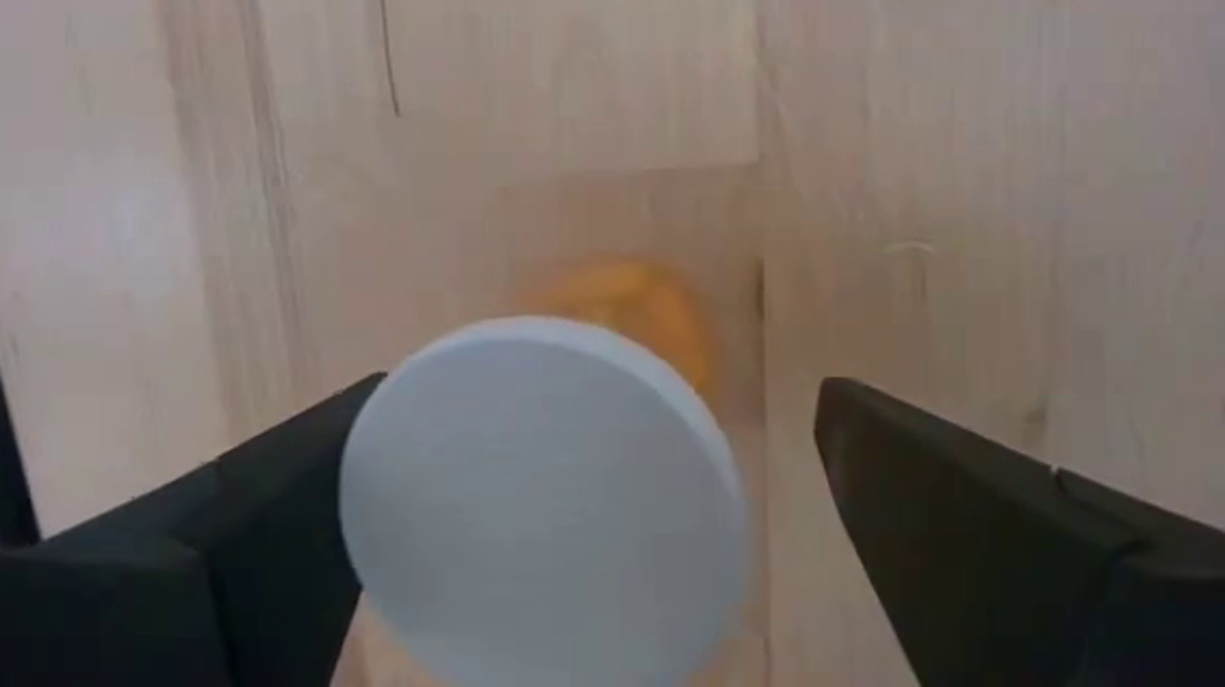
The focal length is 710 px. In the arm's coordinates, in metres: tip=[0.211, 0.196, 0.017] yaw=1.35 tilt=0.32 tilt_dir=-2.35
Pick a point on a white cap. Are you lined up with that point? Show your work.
White cap: pixel (543, 512)
Where the gripper would land: (617, 414)
Error right in the image ~ -0.001 m
Error up in the image ~ 0.004 m
Image right, in the arm's axes = (cos(yaw), sin(yaw)) = (cos(1.35), sin(1.35)) = (0.219, 0.976)
Image up, in the arm's axes = (-sin(yaw), cos(yaw)) = (-0.976, 0.219)
Move = error right * image right + error up * image up = -0.001 * (0.219, 0.976) + 0.004 * (-0.976, 0.219) = (-0.004, 0.000) m
New position = tip + move = (0.211, 0.196) + (-0.004, 0.000) = (0.207, 0.196) m
Distance to move = sqrt((-0.004)**2 + 0.000**2) = 0.004 m
Lined up (within 0.02 m)? 0.004 < 0.02, so yes
